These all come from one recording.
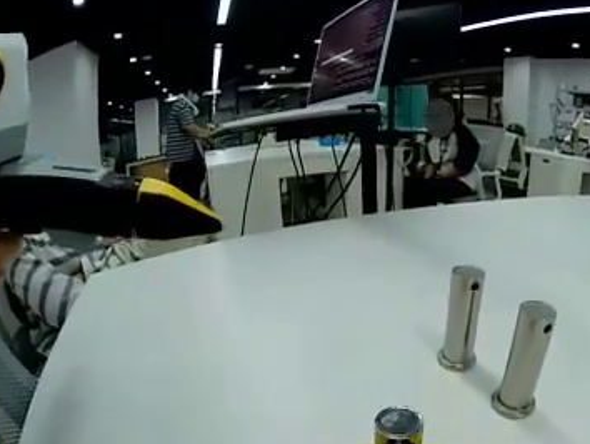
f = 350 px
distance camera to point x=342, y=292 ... 30.4 cm.
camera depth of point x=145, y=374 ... 21.6 cm.
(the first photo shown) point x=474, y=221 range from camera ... 49.2 cm.
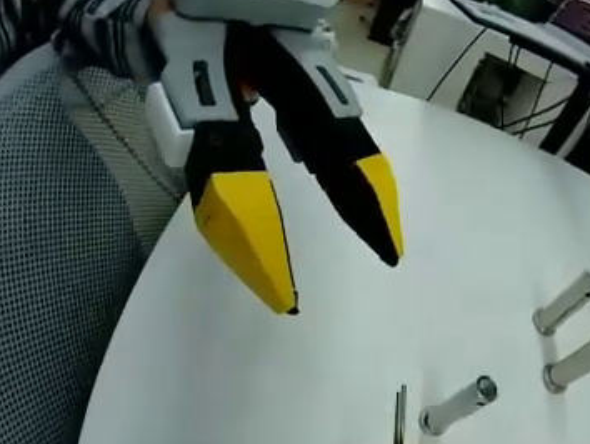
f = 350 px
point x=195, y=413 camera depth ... 16.8 cm.
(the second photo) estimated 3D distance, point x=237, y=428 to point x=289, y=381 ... 4.1 cm.
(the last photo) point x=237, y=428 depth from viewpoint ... 16.4 cm.
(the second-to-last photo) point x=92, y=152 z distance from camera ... 403.8 cm.
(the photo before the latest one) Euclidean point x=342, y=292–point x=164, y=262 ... 25.0 cm.
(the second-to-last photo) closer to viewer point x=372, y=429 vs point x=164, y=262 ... Point x=372, y=429.
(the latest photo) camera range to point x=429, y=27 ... 156.2 cm.
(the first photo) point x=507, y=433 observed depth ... 12.8 cm.
